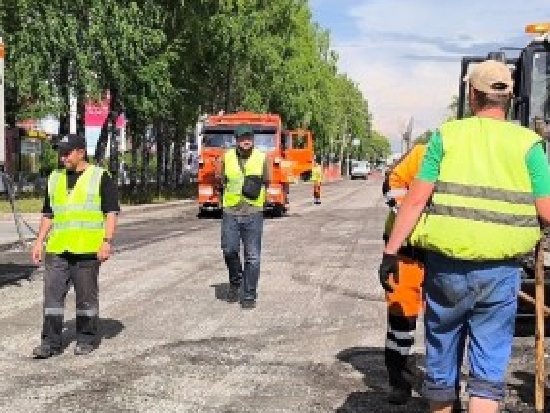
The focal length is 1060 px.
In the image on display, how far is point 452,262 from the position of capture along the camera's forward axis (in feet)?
15.4

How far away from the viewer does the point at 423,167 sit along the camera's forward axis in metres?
4.80

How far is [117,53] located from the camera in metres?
27.6

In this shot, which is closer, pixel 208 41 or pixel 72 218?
pixel 72 218

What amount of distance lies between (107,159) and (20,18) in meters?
8.45

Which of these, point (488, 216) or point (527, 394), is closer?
point (488, 216)

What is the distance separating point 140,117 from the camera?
30557mm

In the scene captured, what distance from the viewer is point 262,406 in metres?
6.29

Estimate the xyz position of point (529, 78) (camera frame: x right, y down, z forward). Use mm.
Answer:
(2670, -1339, 11046)

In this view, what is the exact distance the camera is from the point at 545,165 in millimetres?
4718

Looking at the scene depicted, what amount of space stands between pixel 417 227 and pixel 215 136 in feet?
83.8

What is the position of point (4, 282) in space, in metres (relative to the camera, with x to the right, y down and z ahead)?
(-3.20, 0.89, 12.56)

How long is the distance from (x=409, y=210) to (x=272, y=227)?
62.5ft

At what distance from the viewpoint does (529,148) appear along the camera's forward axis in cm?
471

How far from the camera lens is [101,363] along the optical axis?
7588 mm

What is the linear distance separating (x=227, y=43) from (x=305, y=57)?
25.7m

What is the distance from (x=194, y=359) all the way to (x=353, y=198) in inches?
1468

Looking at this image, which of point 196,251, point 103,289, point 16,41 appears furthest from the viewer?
point 16,41

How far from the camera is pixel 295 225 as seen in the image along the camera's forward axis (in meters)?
24.5

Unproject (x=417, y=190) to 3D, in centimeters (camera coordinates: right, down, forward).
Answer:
(64, -7, 476)

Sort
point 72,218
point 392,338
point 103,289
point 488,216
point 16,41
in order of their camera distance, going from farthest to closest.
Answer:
point 16,41 > point 103,289 > point 72,218 > point 392,338 > point 488,216

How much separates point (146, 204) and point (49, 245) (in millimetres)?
25494

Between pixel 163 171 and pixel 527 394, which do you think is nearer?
pixel 527 394
